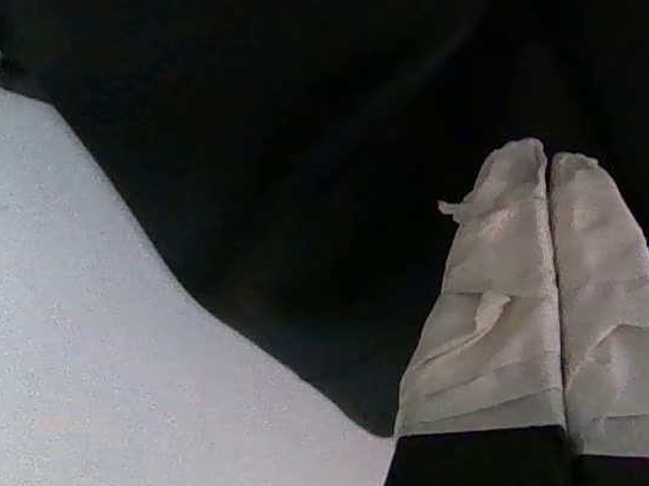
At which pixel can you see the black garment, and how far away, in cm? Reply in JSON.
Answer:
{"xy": [274, 0], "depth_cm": 12.6}

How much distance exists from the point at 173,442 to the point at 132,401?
15 mm

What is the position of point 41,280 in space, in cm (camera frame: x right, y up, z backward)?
(-7.0, -0.9, -21.4)

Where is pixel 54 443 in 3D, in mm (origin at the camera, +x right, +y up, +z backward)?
(-63, -48, -203)

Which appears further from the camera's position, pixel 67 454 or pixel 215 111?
pixel 67 454

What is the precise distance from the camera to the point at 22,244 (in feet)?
0.709

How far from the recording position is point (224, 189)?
0.484 feet

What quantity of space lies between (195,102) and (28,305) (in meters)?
0.097

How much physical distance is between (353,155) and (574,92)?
0.041 m

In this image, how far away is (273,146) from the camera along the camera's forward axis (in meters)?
0.140

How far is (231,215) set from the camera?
0.150 meters

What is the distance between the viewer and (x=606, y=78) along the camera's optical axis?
0.420ft

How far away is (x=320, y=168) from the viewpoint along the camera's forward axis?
0.460ft

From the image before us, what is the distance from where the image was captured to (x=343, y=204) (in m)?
0.144

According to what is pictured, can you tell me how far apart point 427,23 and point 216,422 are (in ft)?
0.415

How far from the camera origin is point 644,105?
0.125 meters
